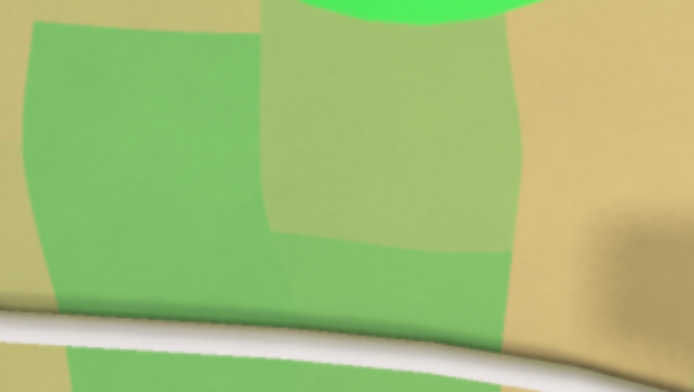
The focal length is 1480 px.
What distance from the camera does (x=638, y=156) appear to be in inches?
5.40

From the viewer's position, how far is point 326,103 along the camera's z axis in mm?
133

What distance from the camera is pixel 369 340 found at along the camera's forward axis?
0.493 feet

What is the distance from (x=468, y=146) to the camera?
0.14m

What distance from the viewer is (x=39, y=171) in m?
0.14

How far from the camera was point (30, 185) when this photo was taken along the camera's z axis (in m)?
0.14

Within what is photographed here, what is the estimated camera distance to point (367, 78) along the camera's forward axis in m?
0.13
